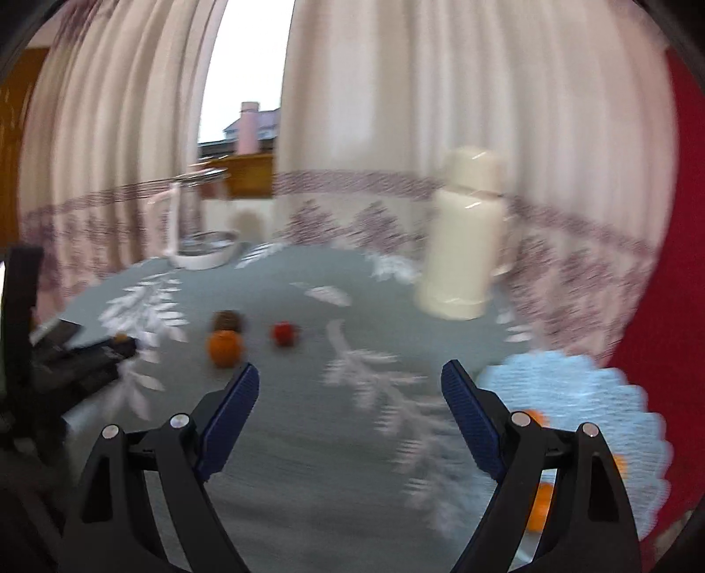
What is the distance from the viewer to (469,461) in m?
0.174

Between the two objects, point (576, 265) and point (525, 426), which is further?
point (576, 265)

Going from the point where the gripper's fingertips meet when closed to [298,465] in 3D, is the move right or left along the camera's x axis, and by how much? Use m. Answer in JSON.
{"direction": "left", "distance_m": 0.040}

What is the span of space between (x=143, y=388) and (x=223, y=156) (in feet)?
2.405

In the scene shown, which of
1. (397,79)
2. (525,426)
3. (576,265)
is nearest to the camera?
(525,426)

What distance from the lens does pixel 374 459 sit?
0.591 feet

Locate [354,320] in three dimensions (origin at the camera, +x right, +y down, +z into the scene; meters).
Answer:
(0.007, 0.039, 0.355)

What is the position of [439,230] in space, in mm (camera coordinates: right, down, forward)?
(126, -86, 363)

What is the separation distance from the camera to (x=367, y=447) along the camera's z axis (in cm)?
19.0

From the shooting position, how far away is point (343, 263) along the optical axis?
1.726ft

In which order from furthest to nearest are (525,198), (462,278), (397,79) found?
(525,198) > (397,79) > (462,278)

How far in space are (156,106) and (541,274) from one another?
3.950ft

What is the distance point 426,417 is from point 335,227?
50.8cm

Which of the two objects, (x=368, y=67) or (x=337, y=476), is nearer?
(x=337, y=476)

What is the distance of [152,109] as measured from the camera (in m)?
0.494

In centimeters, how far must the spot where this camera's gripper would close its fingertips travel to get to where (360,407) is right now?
12.1

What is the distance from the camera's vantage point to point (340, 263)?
0.530 m

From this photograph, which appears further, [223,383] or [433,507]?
[223,383]

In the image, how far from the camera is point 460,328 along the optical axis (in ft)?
1.170

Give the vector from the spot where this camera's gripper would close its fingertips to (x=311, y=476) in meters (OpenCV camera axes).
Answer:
(-0.029, 0.098, 0.034)

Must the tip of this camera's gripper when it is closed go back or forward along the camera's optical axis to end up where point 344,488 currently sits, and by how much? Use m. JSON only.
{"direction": "forward", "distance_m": 0.027}

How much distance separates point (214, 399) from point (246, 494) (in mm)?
125

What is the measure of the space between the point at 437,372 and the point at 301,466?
0.571 ft

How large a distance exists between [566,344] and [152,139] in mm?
1353

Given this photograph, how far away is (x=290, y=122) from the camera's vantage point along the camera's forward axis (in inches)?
19.77

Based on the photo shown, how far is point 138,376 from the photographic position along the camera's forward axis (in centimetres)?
21.8

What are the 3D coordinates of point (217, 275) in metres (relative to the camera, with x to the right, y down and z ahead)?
(-0.242, -0.029, 0.454)
